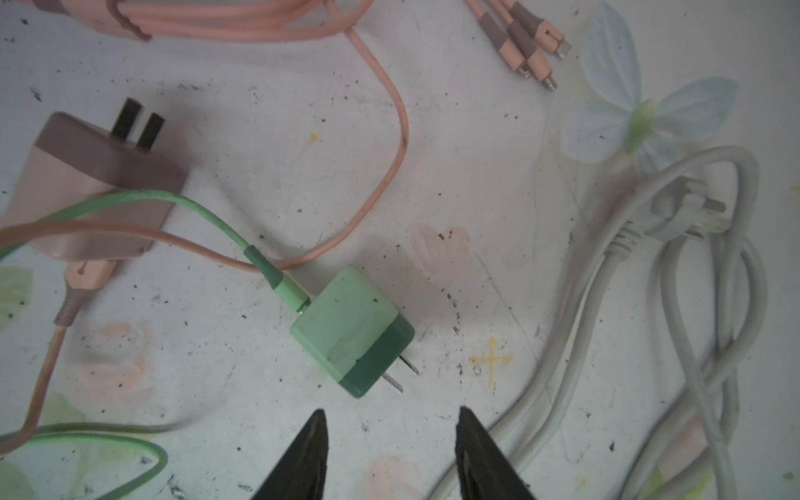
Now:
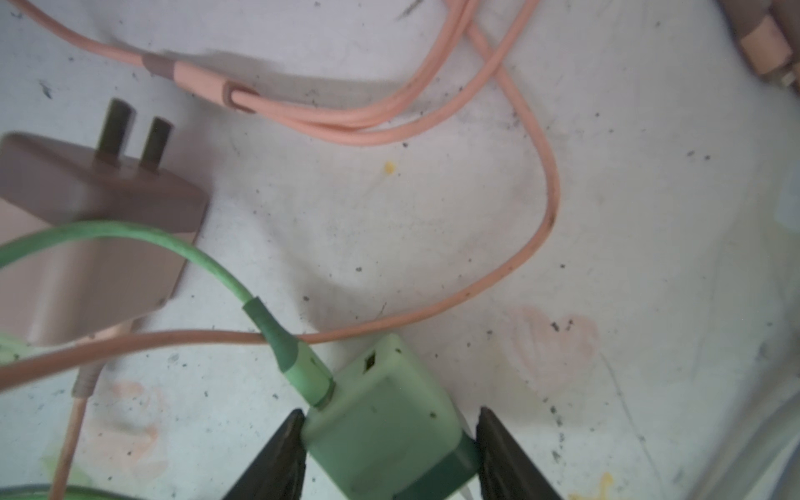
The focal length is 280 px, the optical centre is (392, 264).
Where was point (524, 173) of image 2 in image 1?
[406, 134]
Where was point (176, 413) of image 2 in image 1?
[161, 343]
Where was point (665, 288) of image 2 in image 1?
[506, 202]
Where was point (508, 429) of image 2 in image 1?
[420, 316]
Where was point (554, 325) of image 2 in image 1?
[440, 235]
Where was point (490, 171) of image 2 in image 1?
[383, 134]
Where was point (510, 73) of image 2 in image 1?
[387, 70]
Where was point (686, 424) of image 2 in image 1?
[535, 293]
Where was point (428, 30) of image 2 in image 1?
[330, 44]
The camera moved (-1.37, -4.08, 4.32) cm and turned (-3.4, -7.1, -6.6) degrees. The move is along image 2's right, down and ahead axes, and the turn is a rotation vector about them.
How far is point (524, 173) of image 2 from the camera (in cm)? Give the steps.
Same point in image 1: (406, 134)
Lens distortion: small, but non-square pixels can throw off triangulation
Depth by eye ≈ 9.9 cm
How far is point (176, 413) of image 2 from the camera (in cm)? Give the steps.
Same point in image 1: (161, 343)
Lens distortion: small, but non-square pixels can throw off triangulation
Depth by eye ≈ 11.4 cm
